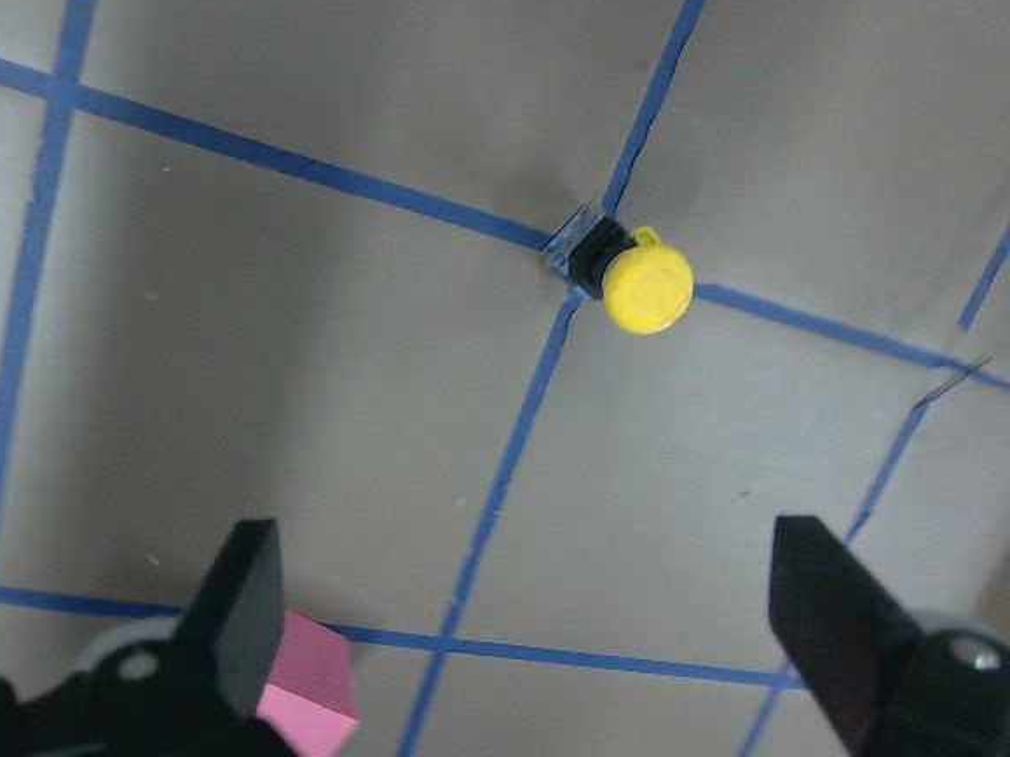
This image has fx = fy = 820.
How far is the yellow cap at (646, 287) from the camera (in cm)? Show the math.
Physical size ≈ 3.6 cm
Edges: (618, 323), (676, 251)
Size in pixels = √((676 − 618)² + (323 − 251)²) = 92 px
Distance from the camera = focal length × physical size ÷ size in pixels = 820 × 3.6 ÷ 92 = 32.1 cm
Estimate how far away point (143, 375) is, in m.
0.37
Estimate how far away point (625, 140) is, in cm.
38.2
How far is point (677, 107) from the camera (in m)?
0.38
